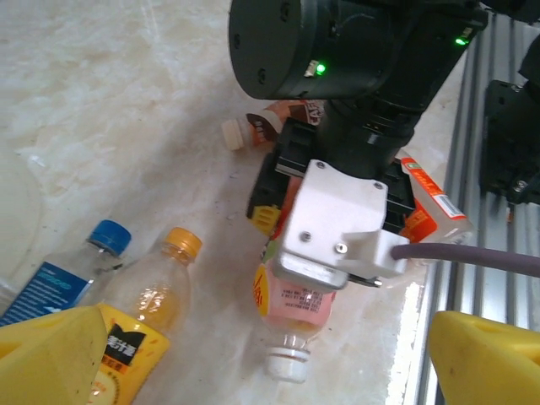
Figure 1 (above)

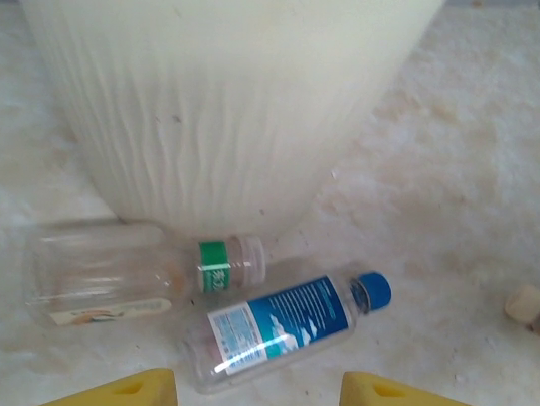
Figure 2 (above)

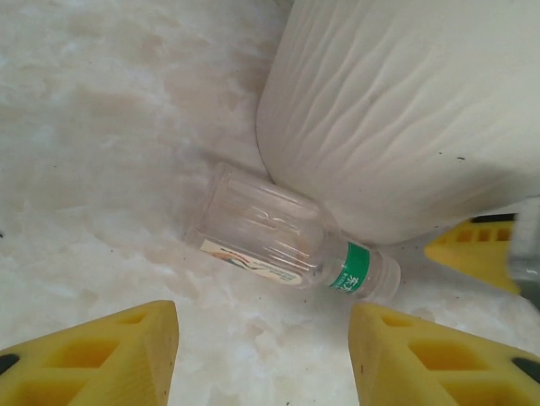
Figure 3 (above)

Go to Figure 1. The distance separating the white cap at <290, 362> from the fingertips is 151 millimeters.
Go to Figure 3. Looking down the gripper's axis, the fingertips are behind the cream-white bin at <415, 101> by 107 millimeters.
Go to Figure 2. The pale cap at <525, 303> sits 343 millimeters from the gripper's fingertips.
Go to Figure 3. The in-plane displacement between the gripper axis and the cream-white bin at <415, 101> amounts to 73 millimeters right and 32 millimeters up.
